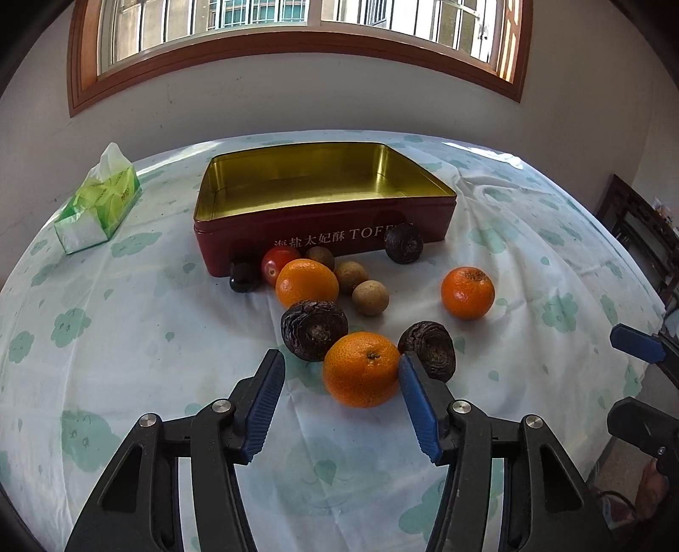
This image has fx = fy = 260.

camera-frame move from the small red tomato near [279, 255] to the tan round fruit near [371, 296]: 6.2 cm right, 2.8 cm down and 1.1 cm back
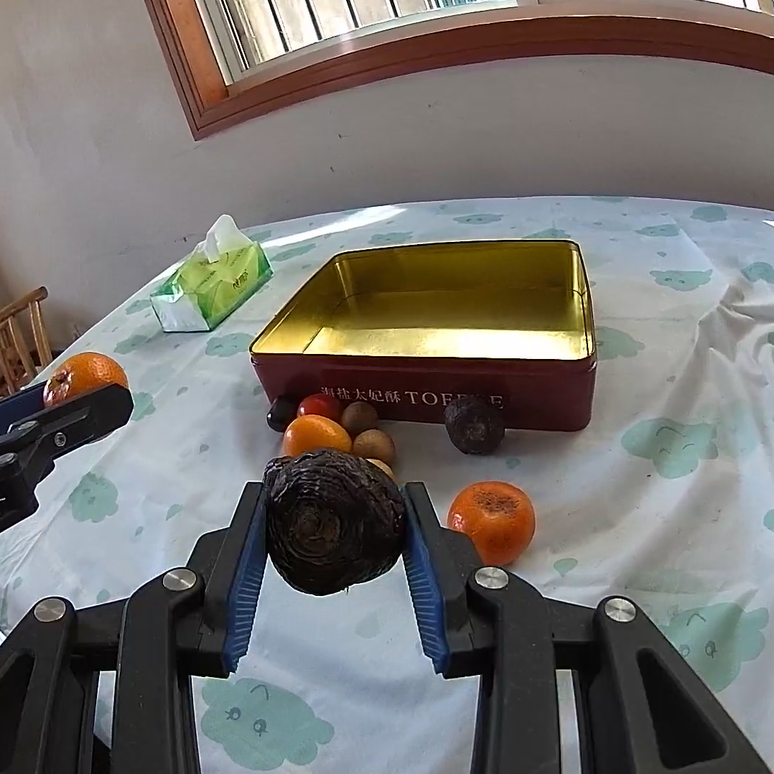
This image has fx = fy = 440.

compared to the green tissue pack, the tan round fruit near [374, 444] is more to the right in this shot.
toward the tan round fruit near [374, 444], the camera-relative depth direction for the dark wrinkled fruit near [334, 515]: farther
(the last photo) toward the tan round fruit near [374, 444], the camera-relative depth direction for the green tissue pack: closer
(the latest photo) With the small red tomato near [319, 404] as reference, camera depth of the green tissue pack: farther.
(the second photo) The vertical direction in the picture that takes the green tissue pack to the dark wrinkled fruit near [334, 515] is down.
